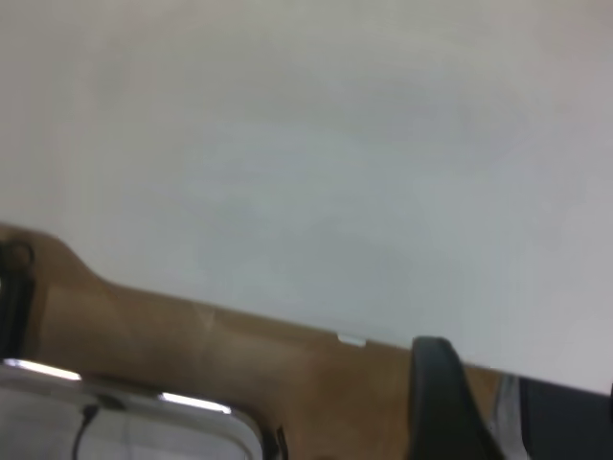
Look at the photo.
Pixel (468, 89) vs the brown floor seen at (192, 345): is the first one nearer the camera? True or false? True
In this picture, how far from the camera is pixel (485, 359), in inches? About 16.6in
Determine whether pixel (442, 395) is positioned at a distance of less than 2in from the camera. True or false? False
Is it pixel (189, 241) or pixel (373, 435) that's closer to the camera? Pixel (189, 241)
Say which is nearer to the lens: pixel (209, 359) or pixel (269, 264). Pixel (269, 264)
